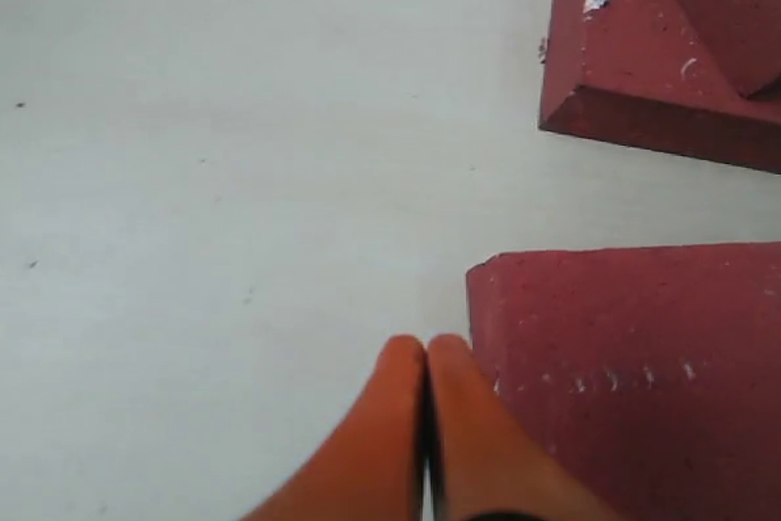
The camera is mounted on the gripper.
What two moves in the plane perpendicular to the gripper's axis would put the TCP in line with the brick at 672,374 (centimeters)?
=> 8.8 cm to the right, 6.2 cm down.
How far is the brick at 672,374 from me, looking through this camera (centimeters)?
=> 23.0 cm.
